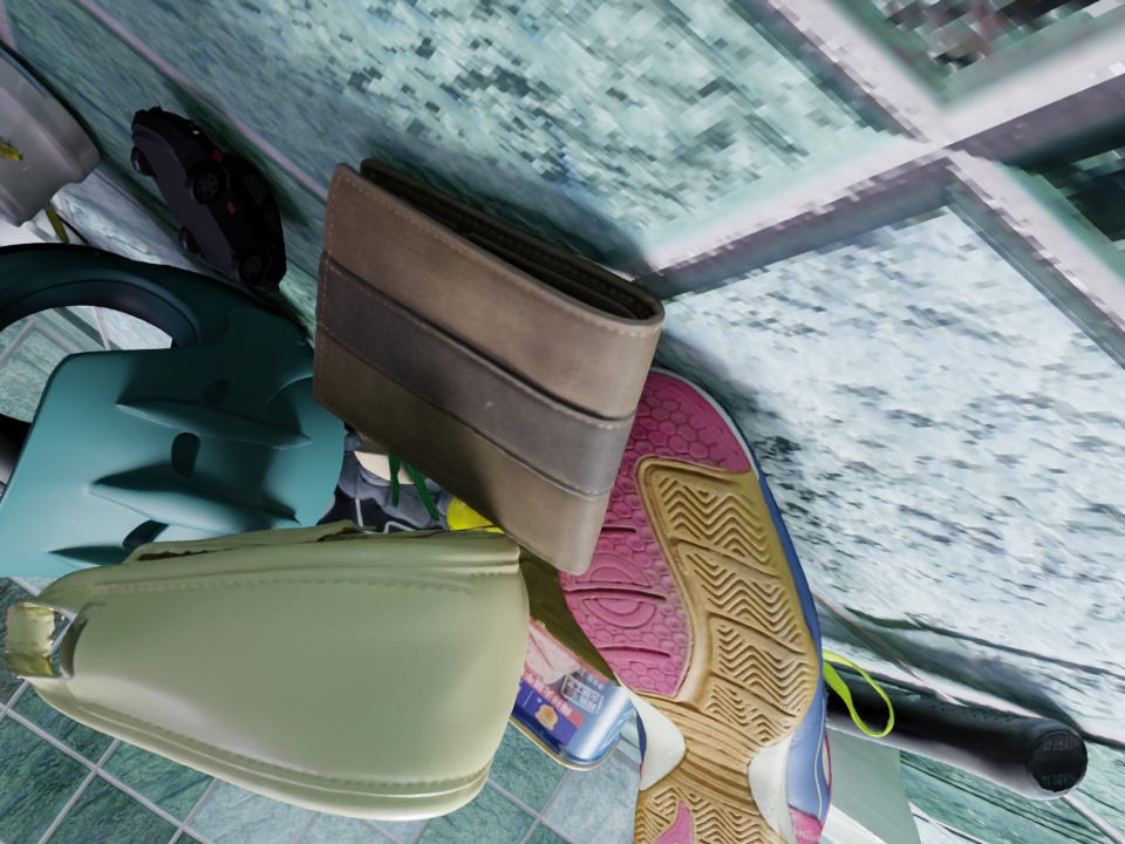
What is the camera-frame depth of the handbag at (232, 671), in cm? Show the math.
Edges: (7, 642), (521, 675)
Actual span parallel to the image plane ≈ 20.8 cm
Span in the image = sqrt((521 - 7)^2 + (675 - 642)^2) = 515 px
Focal length ≈ 1080 px
Distance = focal length * actual span / span in the image = 1080 * 20.8 / 515 = 43.6 cm
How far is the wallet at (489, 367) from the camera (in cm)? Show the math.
Edges: (319, 283), (630, 432)
Actual span parallel to the image plane ≈ 11.1 cm
Span in the image = sqrt((630 - 319)^2 + (432 - 283)^2) = 345 px
Distance = focal length * actual span / span in the image = 1080 * 11.1 / 345 = 34.7 cm
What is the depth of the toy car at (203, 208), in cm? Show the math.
Edges: (131, 149), (286, 261)
Actual span parallel to the image plane ≈ 7.8 cm
Span in the image = sqrt((286 - 131)^2 + (261 - 149)^2) = 191 px
Distance = focal length * actual span / span in the image = 1080 * 7.8 / 191 = 44.1 cm
